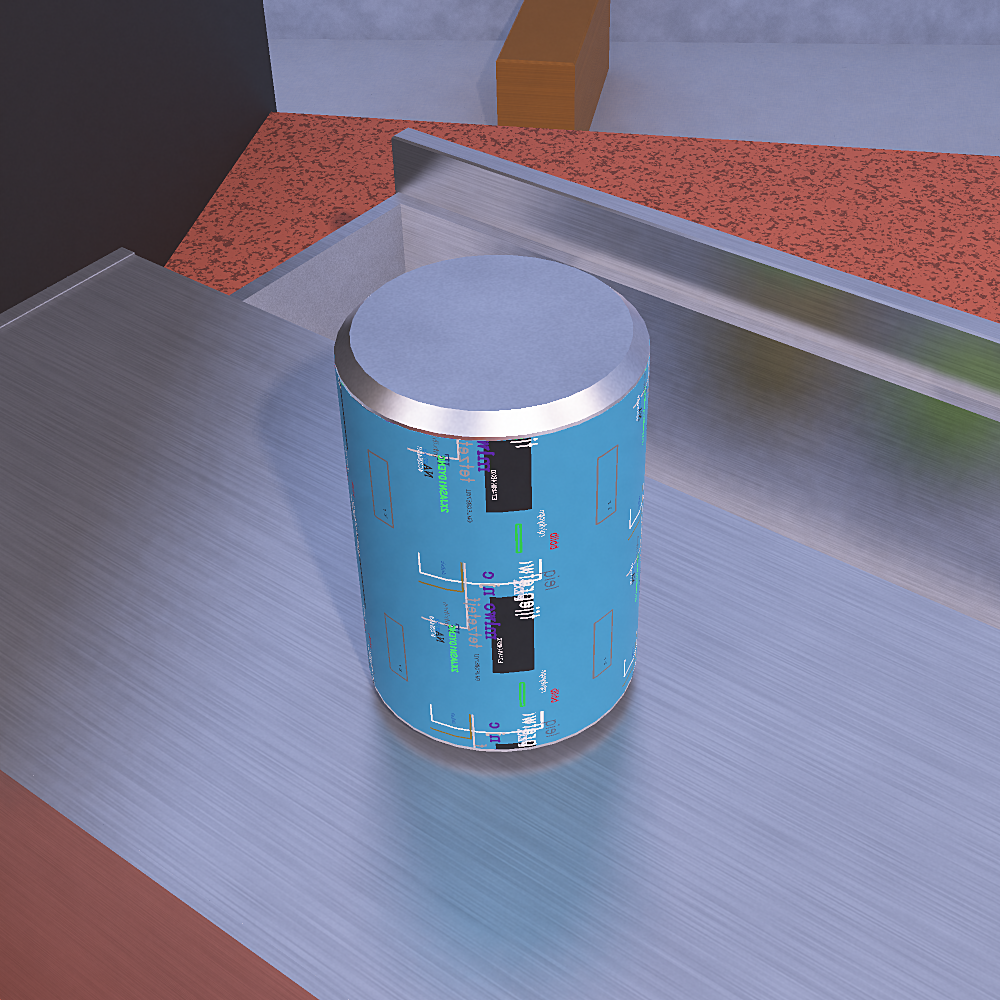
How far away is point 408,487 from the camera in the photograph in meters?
0.342

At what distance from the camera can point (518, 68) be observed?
2.563 metres

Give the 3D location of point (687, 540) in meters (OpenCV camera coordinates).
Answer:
(0.057, 0.012, 0.459)

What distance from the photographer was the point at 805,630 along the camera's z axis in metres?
0.428

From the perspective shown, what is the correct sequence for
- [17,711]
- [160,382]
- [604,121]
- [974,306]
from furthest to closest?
[604,121], [974,306], [160,382], [17,711]

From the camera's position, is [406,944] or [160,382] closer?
[406,944]

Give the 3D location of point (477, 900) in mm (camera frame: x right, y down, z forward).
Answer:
(-5, 95, 361)

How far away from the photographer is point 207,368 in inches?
21.14

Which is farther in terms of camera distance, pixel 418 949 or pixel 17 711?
pixel 17 711

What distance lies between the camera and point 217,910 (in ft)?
1.183

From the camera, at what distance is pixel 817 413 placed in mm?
615

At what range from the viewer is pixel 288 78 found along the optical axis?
9.954 feet

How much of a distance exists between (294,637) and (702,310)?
26.9 cm

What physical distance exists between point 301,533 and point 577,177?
578mm

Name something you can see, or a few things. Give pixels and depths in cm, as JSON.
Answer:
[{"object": "can", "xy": [497, 495], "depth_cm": 33.6}]

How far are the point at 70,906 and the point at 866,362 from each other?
1.171 feet

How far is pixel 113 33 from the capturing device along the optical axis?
81.4 centimetres

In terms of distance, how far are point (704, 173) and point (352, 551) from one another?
1.981 ft
